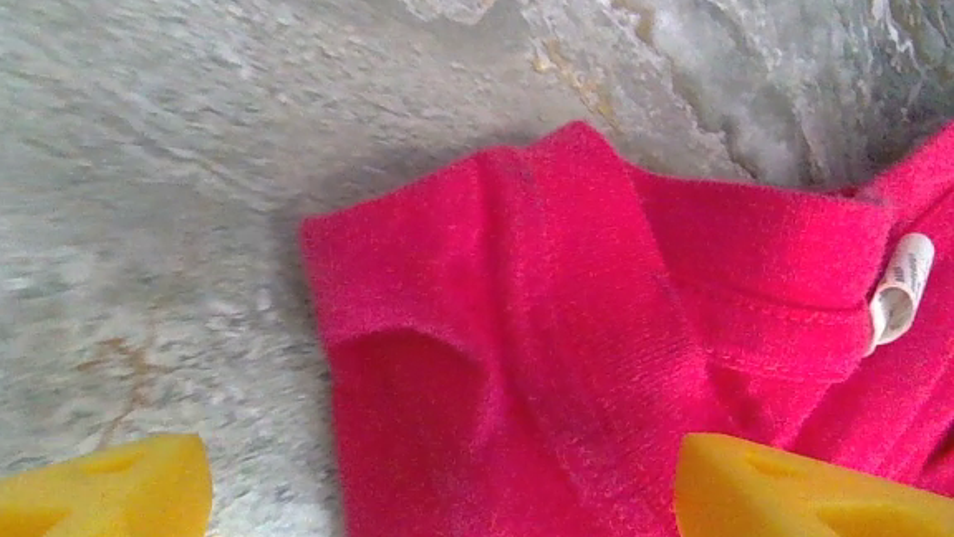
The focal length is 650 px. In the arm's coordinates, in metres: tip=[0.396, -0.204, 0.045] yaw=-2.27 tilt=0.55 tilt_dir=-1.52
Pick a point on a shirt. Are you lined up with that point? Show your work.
Shirt: pixel (557, 373)
Going straight down, the gripper lands at: (386, 414)
Error right in the picture ≈ 0.029 m
Error up in the picture ≈ 0.006 m
Picture right, in the arm's axes = (cos(yaw), sin(yaw)) = (cos(-2.27), sin(-2.27)) = (-0.644, -0.765)
Picture up, in the arm's axes = (-sin(yaw), cos(yaw)) = (0.765, -0.644)
Move = error right × picture right + error up × picture up = 0.029 × (-0.644, -0.765) + 0.006 × (0.765, -0.644) = (-0.014, -0.026) m
Goal = tip + move = (0.396, -0.204) + (-0.014, -0.026) = (0.382, -0.230) m
Distance to move = √((-0.014)² + (-0.026)²) = 0.030 m
Lined up (within 0.02 m)? 0.030 ≥ 0.02, so no
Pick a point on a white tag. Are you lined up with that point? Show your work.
White tag: pixel (900, 289)
Going straight down, the gripper lands at: (386, 414)
Error right in the picture ≈ 0.095 m
Error up in the picture ≈ 0.020 m
Picture right, in the arm's axes = (cos(yaw), sin(yaw)) = (cos(-2.27), sin(-2.27)) = (-0.644, -0.765)
Picture up, in the arm's axes = (-sin(yaw), cos(yaw)) = (0.765, -0.644)
Move = error right × picture right + error up × picture up = 0.095 × (-0.644, -0.765) + 0.020 × (0.765, -0.644) = (-0.046, -0.086) m
Goal = tip + move = (0.396, -0.204) + (-0.046, -0.086) = (0.350, -0.290) m
Distance to move = √((-0.046)² + (-0.086)²) = 0.098 m
Lined up (within 0.02 m)? 0.098 ≥ 0.02, so no
